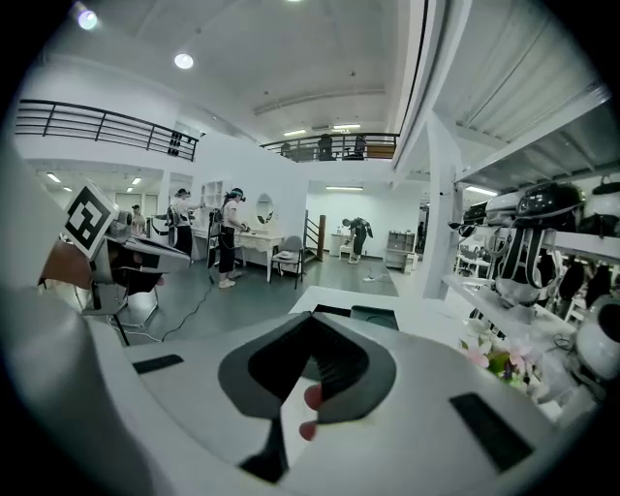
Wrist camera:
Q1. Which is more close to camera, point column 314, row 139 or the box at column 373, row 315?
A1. The box at column 373, row 315.

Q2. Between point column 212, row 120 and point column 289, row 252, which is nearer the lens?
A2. Point column 289, row 252.

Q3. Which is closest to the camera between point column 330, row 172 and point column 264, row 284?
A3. Point column 264, row 284.

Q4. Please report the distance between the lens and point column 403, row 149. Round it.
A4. Approx. 2.3 m.

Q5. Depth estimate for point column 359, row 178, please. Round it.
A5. Approx. 3.8 m.

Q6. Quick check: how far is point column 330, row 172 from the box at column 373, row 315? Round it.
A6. Approx. 4.2 m.

